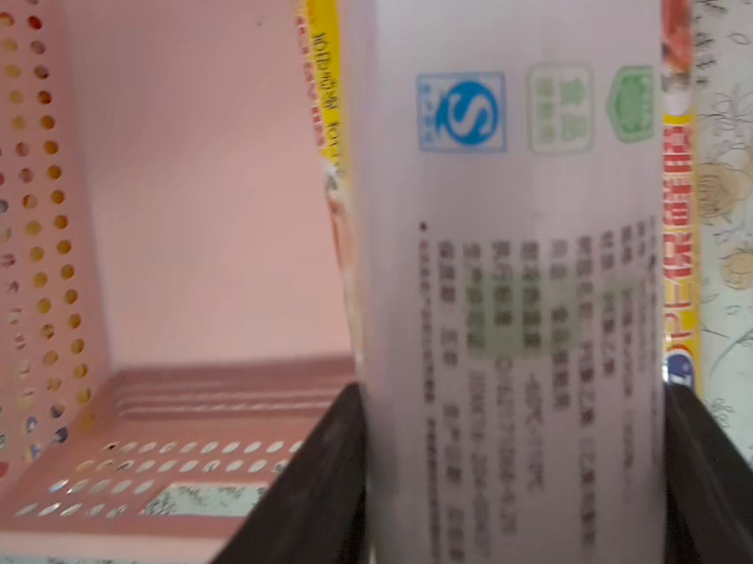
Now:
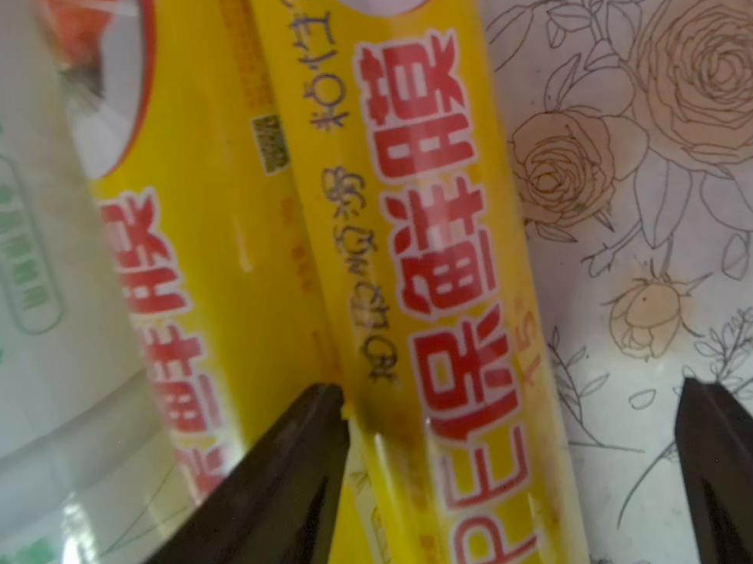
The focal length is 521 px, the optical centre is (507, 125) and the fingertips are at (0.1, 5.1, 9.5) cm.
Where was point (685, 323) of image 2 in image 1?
out of view
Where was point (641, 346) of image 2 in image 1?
[735, 282]
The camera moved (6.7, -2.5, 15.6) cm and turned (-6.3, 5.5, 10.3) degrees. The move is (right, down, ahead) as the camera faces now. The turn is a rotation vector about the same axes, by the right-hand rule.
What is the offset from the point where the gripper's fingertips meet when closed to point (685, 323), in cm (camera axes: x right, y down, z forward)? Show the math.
Same point in image 1: out of view, so can't triangulate
Estimated depth ≈ 12.5 cm
Right of the camera ≈ 4.3 cm
Down from the camera ≈ 4.4 cm
From the fingertips = (right, down, depth) − fingertips = (4.3, 4.4, 12.5) − (0.1, 5.1, 9.5) = (4.2, -0.7, 3.0) cm
Would closing now pinch that exact spot? no
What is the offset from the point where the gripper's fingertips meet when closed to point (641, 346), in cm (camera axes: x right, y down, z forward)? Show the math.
Same point in image 1: (735, 282)
Lens distortion: small
With the camera's turn undone = (735, 282) rotated by (6.3, -5.5, -10.3) degrees = (691, 181)
Parallax in y = 181 − 346 = -165 px
Pixels from centre = 181 − 125 = 56 px
Depth = (focal length × move down − pixels from centre × move ahead) / parallax = (521 × (-2.5) − 56 × 15.6) / (-165) = (-1302.5 − 873.6) / (-165) = -2176.1 / (-165) = 13.2 cm
Right of the camera ≈ 3.4 cm
Down from the camera ≈ 5.2 cm
From the fingertips = (right, down, depth) − fingertips = (3.4, 5.2, 13.2) − (0.1, 5.1, 9.5) = (3.3, 0.1, 3.7) cm
Would closing now pinch that exact spot? no
